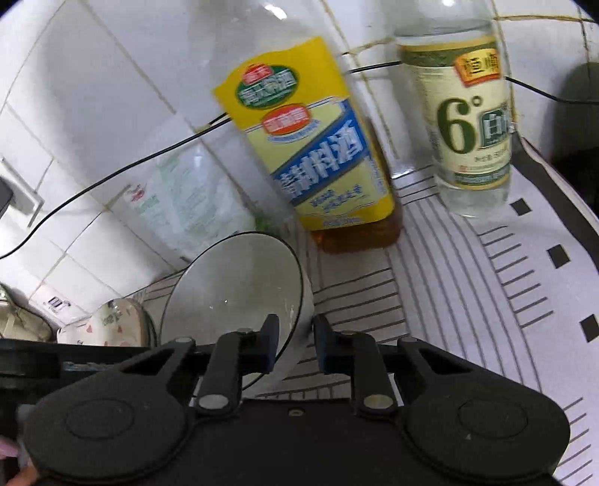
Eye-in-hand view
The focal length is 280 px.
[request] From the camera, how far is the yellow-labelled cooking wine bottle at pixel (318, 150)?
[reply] 155 mm
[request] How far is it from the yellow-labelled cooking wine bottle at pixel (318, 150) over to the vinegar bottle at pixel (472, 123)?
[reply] 96 mm
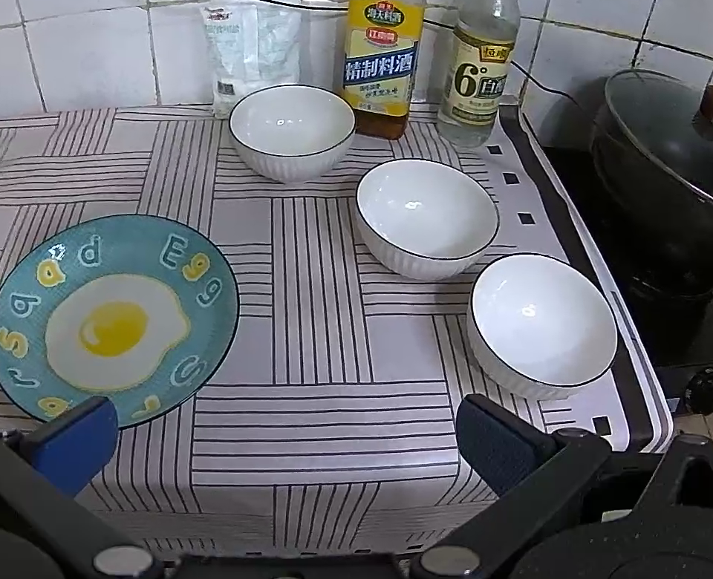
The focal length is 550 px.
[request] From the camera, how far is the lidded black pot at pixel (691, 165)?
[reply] 530 mm
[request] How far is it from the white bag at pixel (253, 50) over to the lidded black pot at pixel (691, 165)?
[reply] 497 mm
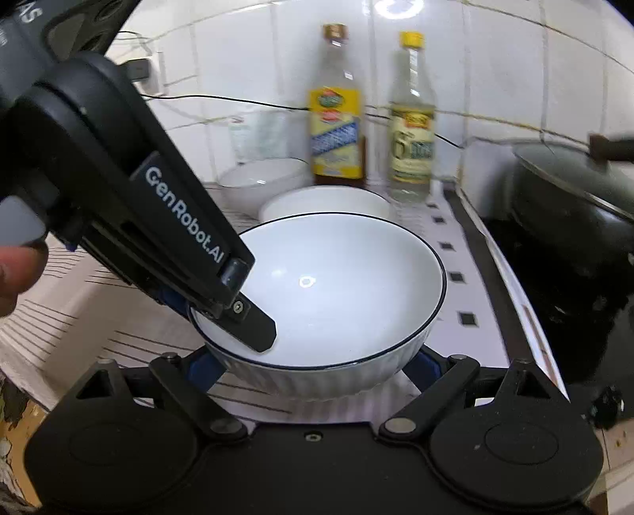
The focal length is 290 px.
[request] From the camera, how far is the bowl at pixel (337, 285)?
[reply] 166 mm
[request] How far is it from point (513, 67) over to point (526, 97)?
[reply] 55 mm
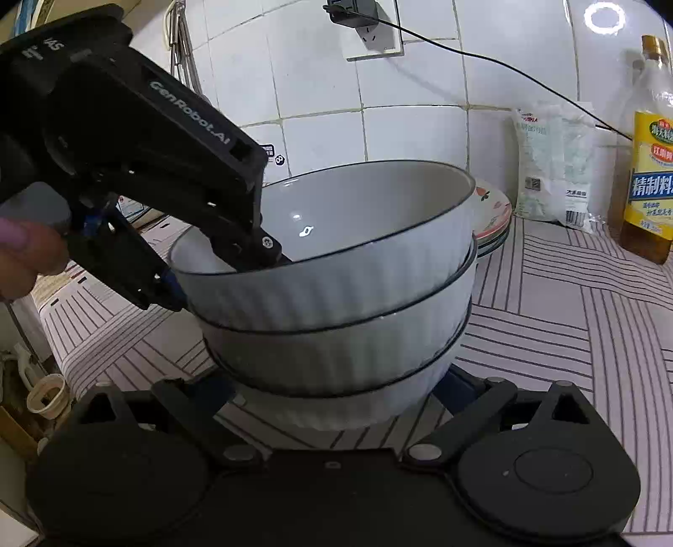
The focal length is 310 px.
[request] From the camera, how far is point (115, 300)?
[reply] 288 mm
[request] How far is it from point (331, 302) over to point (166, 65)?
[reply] 770 mm
